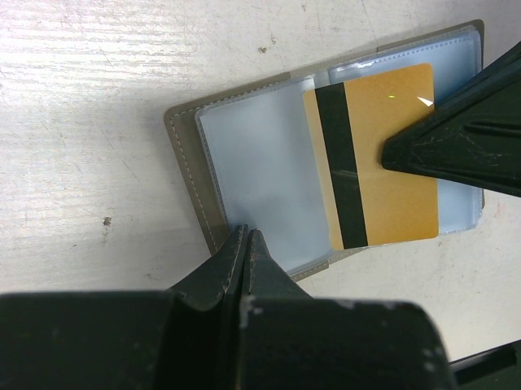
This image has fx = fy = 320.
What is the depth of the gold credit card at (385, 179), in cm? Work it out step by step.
True size ≈ 8.1 cm
Opposite edges: (366, 77), (397, 241)
Size in the image = √((397 - 366)² + (241 - 77)²) = 167 px
Distance from the camera = focal length × true size / size in the image = 320 × 8.1 / 167 = 15.5 cm
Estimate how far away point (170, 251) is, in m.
0.15
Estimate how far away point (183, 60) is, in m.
0.13
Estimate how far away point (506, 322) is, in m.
0.26
